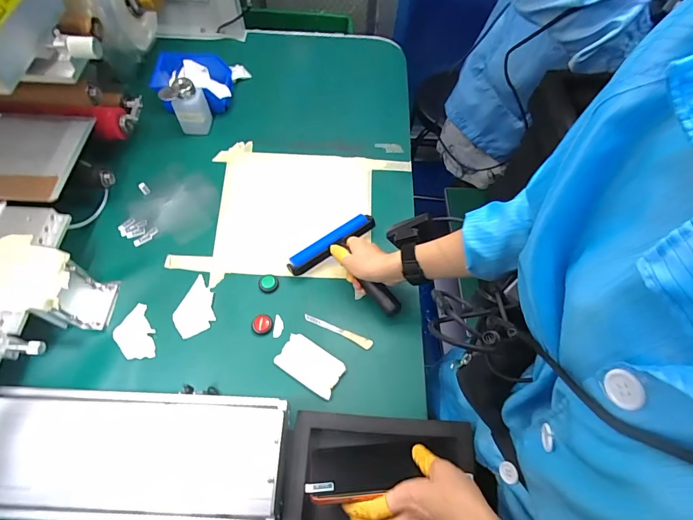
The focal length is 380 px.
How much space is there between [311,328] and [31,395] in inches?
13.99

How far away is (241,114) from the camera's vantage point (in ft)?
2.666

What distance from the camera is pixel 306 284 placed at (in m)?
0.620

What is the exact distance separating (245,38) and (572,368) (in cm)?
93.6

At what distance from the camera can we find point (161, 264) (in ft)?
2.042

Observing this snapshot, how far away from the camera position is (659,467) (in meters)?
0.173

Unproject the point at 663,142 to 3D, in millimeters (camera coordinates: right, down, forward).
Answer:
(161, -60, 193)

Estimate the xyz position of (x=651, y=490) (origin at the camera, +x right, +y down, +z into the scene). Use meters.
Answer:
(0.139, 0.105, 0.173)

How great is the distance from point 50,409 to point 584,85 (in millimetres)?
849

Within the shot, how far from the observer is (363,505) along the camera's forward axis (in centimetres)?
39.7

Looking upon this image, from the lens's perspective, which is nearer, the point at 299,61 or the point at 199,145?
the point at 199,145

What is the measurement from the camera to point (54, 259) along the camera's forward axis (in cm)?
50.8

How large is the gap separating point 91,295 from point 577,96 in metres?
0.819

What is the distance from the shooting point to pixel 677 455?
16.6 centimetres

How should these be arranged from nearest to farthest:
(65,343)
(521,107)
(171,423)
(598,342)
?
(598,342), (171,423), (65,343), (521,107)

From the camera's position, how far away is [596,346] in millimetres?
206

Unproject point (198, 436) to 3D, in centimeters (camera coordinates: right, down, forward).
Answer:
(-17.0, 20.3, 43.7)

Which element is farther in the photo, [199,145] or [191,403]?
[199,145]

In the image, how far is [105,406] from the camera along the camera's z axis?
0.447 m

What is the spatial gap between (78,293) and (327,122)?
0.610 m

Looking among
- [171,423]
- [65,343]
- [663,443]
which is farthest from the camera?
[65,343]

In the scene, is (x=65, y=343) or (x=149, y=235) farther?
(x=149, y=235)

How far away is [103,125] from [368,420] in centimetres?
62.9
